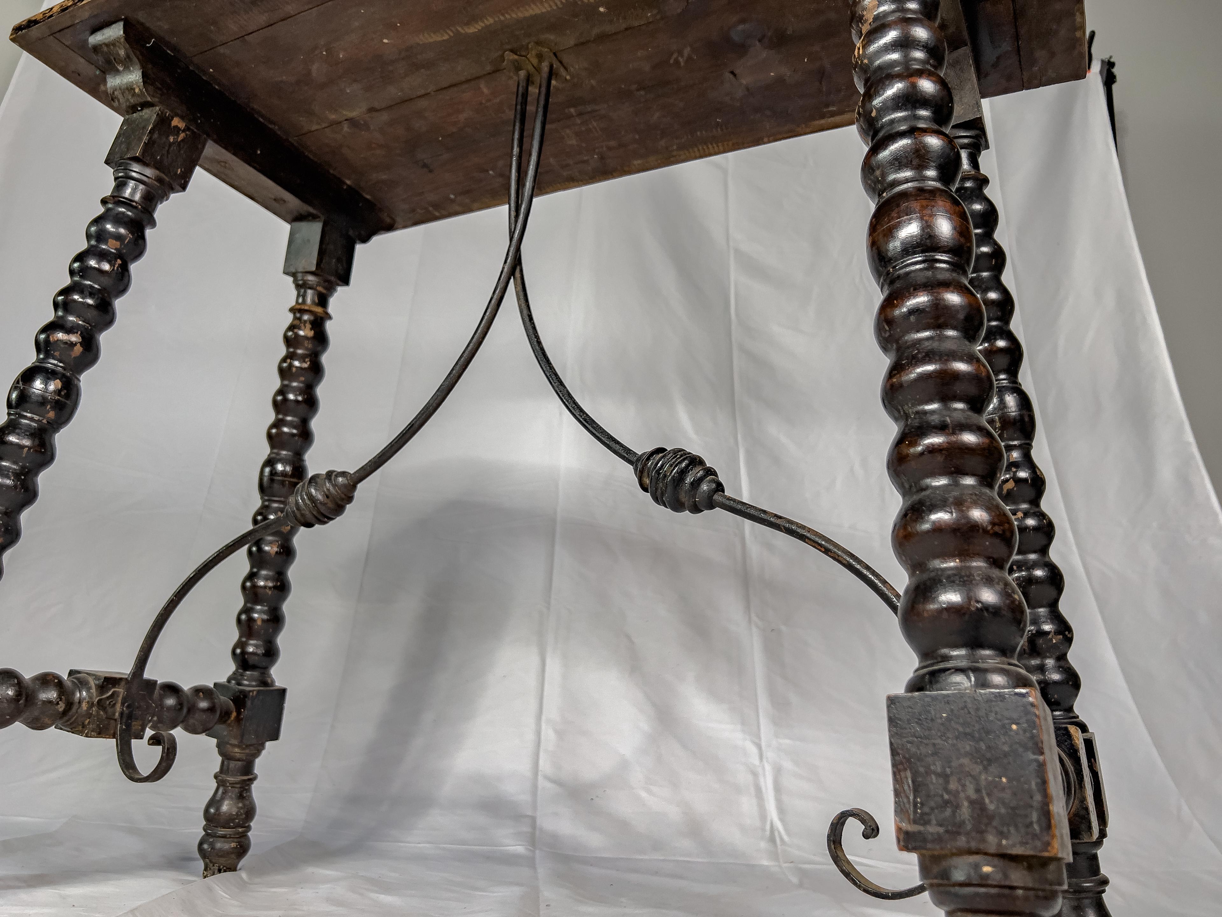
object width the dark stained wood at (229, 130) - 59 millimeters
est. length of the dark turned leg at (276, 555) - 664 millimeters
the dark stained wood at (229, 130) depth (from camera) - 1093 millimeters
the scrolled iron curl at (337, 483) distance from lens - 1044 millimeters
